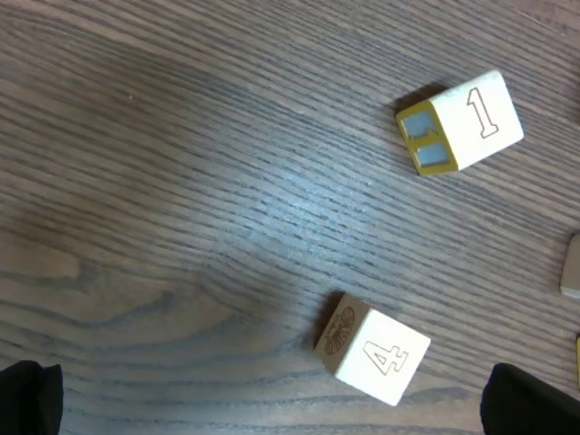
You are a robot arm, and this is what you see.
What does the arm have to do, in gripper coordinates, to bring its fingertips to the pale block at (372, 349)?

1.8 inches right, 1.5 inches down, 2.2 inches forward

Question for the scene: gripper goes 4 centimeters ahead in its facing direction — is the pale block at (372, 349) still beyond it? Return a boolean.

true

